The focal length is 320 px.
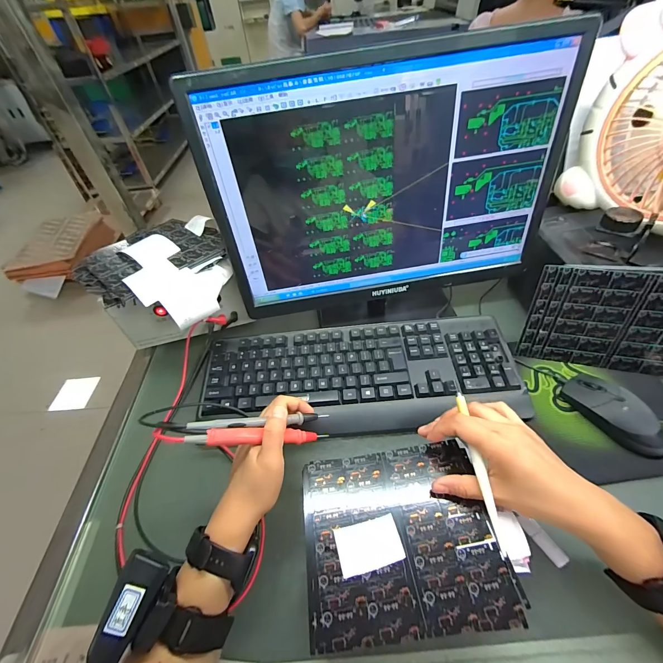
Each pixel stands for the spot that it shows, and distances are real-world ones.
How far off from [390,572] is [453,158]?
44.3 cm

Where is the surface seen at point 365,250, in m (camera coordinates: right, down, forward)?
(0.048, -0.114, 0.449)

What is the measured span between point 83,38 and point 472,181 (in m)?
2.540

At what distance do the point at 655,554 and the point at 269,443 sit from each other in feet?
1.039

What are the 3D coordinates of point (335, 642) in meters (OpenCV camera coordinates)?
(0.003, 0.239, 0.245)

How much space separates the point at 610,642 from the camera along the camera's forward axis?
0.916 feet

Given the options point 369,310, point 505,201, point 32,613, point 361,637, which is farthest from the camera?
point 369,310

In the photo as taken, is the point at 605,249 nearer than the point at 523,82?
No

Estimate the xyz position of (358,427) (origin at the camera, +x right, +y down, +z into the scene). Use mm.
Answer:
(35, 125, 416)

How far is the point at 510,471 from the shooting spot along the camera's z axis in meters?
0.277

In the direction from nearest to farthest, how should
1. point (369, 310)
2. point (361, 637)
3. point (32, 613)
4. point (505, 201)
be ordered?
point (361, 637) < point (32, 613) < point (505, 201) < point (369, 310)

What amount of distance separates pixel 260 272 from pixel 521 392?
1.271 ft

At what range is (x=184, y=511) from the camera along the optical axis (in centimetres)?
37.2

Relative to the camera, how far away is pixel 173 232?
0.505 m

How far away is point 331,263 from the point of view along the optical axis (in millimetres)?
455

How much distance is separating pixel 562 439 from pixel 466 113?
403 millimetres

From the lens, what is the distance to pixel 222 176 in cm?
37.1

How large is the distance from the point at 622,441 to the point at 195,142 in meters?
0.601

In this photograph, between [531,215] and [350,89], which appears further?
[531,215]

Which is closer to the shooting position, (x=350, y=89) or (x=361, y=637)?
(x=361, y=637)

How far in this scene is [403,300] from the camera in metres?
0.569

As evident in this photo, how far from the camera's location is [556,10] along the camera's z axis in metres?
1.110

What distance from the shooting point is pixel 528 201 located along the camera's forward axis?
43.6 centimetres
